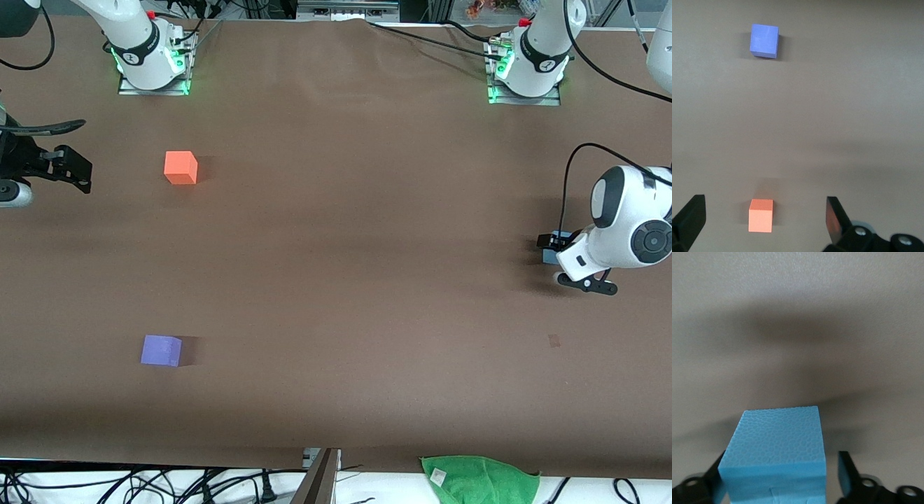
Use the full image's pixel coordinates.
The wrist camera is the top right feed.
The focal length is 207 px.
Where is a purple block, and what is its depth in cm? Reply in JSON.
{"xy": [765, 41], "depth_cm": 46.3}
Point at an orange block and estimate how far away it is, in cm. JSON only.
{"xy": [760, 215], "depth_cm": 53.3}
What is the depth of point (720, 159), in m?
0.563
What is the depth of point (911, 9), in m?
0.508
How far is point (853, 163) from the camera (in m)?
0.566
